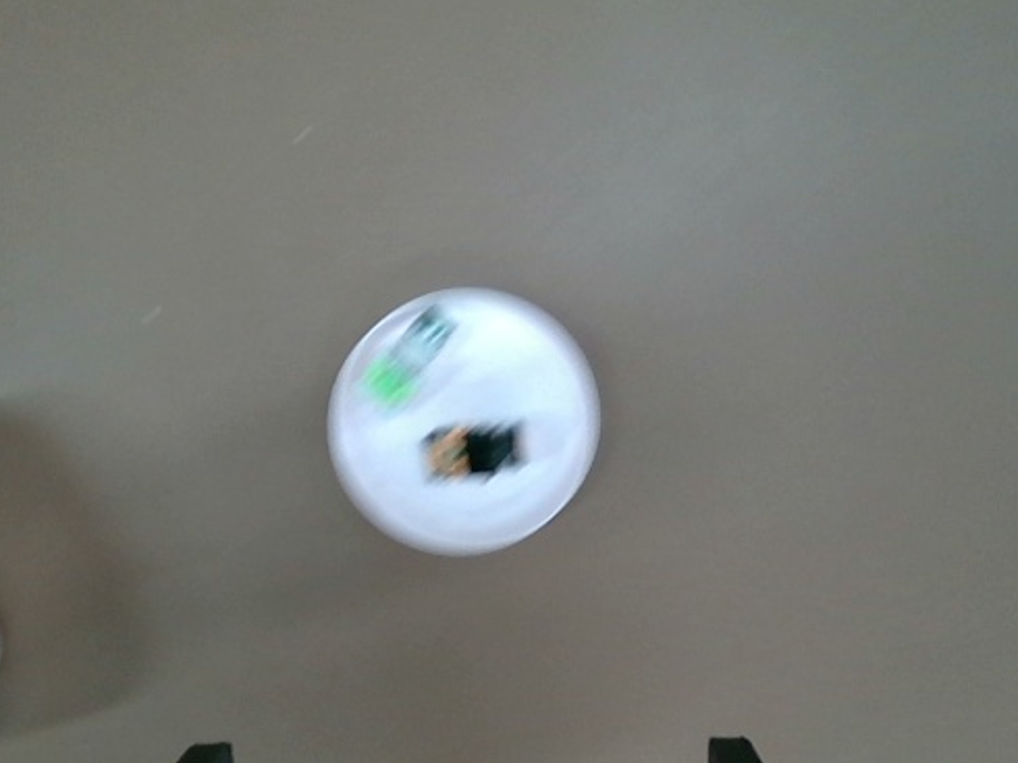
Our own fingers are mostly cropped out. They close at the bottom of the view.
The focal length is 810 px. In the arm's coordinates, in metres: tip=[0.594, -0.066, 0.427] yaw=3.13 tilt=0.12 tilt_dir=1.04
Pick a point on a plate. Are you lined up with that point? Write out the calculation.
Plate: pixel (532, 377)
Where the gripper would land: (538, 416)
Error right in the image ≈ -0.003 m
Error up in the image ≈ 0.028 m
Image right, in the arm's axes = (cos(yaw), sin(yaw)) = (cos(3.13), sin(3.13)) = (-1.000, 0.012)
Image up, in the arm's axes = (-sin(yaw), cos(yaw)) = (-0.012, -1.000)
Move = error right × image right + error up × image up = -0.003 × (-1.000, 0.012) + 0.028 × (-0.012, -1.000) = (0.003, -0.028) m
New position = tip + move = (0.594, -0.066) + (0.003, -0.028) = (0.597, -0.094) m
Distance to move = √(0.003² + (-0.028)²) = 0.028 m
Lined up (within 0.02 m)? 0.028 ≥ 0.02, so no
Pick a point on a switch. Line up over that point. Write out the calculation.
Switch: pixel (476, 445)
Where the gripper would land: (538, 416)
Error right in the image ≈ -0.044 m
Error up in the image ≈ -0.021 m
Image right, in the arm's axes = (cos(yaw), sin(yaw)) = (cos(3.13), sin(3.13)) = (-1.000, 0.012)
Image up, in the arm's axes = (-sin(yaw), cos(yaw)) = (-0.012, -1.000)
Move = error right × image right + error up × image up = -0.044 × (-1.000, 0.012) + (-0.021) × (-0.012, -1.000) = (0.044, 0.020) m
New position = tip + move = (0.594, -0.066) + (0.044, 0.020) = (0.638, -0.046) m
Distance to move = √(0.044² + 0.020²) = 0.048 m
Lined up before the move (within 0.02 m)? 0.048 ≥ 0.02, so no
